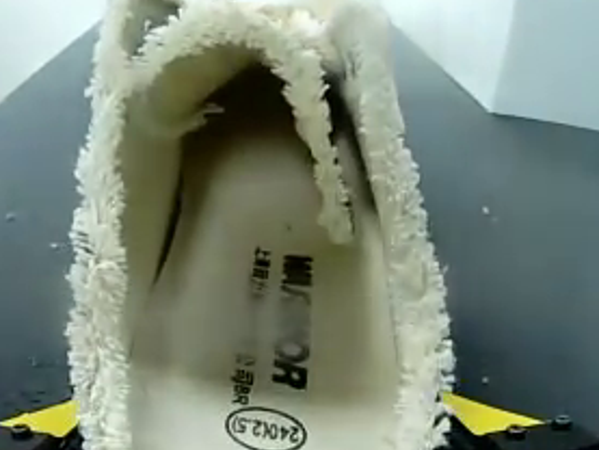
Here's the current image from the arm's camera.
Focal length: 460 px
**What's the camera's distance to the fringed cream-and-black canvas shoe seen at x=267, y=351?
a) 4.2 inches
b) 2.0 inches**
a

**I'd like the distance from the camera to the spot at pixel x=383, y=174.
a) 3.8 inches
b) 6.2 inches**
a

**Estimate, in the real 3D scene, the distance from the spot at pixel x=554, y=314 to the fringed cream-and-black canvas shoe seen at x=267, y=351.
a) 5.0 inches
b) 3.2 inches**
a

